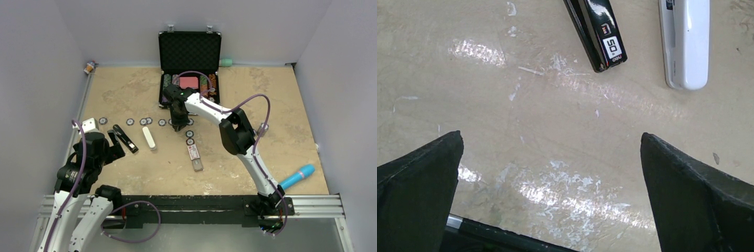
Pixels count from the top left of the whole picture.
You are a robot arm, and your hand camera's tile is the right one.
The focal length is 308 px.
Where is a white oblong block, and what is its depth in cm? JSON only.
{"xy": [687, 32], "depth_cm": 28.9}
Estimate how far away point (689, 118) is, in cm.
34.0
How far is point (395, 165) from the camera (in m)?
0.099
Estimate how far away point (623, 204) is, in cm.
32.8
